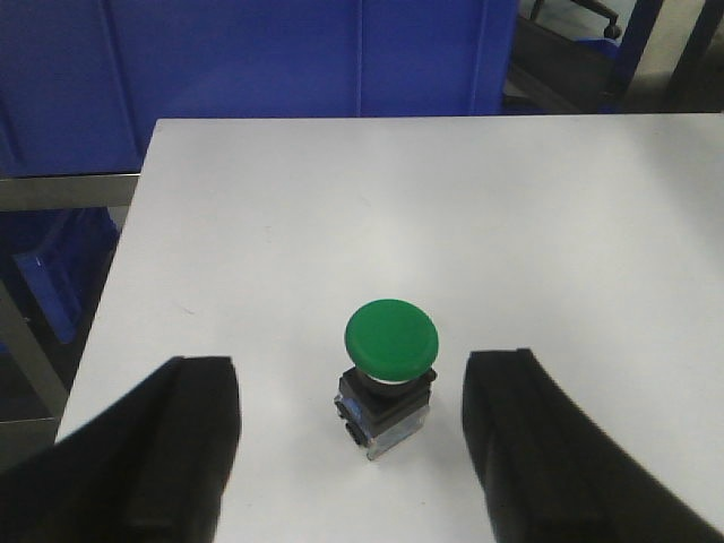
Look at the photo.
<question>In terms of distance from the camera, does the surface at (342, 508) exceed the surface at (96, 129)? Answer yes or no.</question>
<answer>no</answer>
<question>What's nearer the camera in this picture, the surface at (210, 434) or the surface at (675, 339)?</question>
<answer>surface at (210, 434)</answer>
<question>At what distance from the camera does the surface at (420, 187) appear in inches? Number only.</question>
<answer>16.3</answer>
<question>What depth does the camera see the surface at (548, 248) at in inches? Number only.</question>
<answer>14.5</answer>
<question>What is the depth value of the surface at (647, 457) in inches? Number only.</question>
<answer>10.4</answer>
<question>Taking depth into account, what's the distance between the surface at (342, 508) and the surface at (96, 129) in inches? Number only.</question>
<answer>14.4</answer>
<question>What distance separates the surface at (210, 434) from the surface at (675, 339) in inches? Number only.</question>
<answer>12.0</answer>
